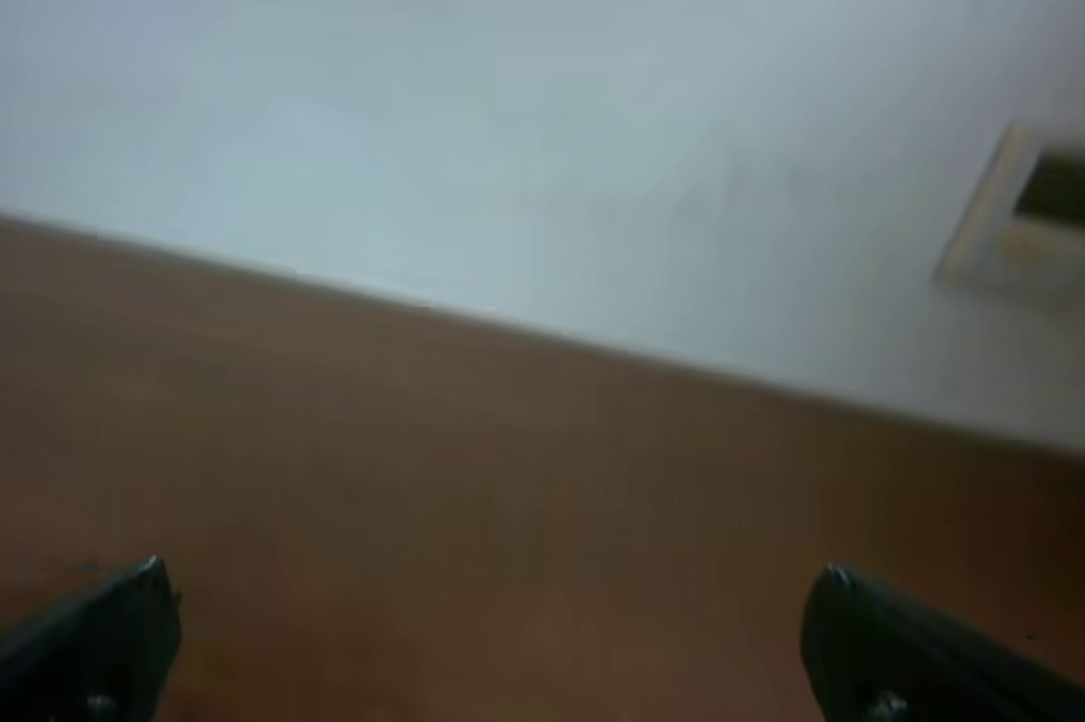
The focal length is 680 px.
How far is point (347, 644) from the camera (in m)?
0.304
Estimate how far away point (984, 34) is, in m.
0.519
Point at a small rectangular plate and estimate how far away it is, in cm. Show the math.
Position in the image: (1056, 191)
Opposite edges: (1033, 294), (1064, 142)
Size in pixels = sqrt((1064 - 1033)^2 + (294 - 142)^2) = 155 px
True size ≈ 13.1 cm
Distance = focal length * true size / size in pixels = 680 * 13.1 / 155 = 57.5 cm
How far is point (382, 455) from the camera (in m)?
0.434
